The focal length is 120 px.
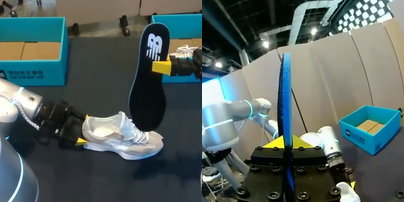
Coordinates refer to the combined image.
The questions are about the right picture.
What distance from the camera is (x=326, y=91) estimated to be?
2.005m

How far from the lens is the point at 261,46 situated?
18.259 ft

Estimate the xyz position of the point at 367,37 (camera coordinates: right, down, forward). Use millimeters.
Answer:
(1228, -1118, 1639)

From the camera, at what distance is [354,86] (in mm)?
1950

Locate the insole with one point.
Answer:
(285, 96)

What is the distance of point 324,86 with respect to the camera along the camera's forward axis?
6.531 feet

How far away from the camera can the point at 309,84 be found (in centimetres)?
187.0

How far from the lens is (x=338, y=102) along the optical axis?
2035 millimetres

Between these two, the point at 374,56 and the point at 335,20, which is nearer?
the point at 374,56

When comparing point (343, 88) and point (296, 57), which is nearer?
point (296, 57)

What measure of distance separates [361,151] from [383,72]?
176.9 centimetres

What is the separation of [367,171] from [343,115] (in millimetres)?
1704

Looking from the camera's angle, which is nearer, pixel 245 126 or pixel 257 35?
pixel 245 126

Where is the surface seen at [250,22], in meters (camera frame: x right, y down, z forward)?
(-2.373, -3.667, 4.013)

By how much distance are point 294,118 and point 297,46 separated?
1197mm

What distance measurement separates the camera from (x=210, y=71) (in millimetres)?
4625

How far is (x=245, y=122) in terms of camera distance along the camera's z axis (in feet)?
6.353

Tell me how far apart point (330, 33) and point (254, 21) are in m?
4.329
